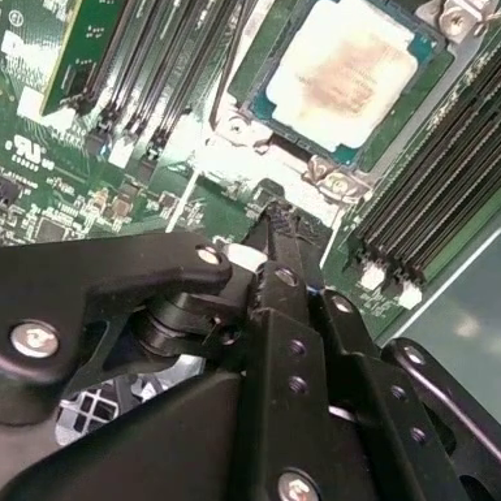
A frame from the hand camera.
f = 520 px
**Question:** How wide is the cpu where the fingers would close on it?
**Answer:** 43 millimeters

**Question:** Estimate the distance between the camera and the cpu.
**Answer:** 181 millimeters

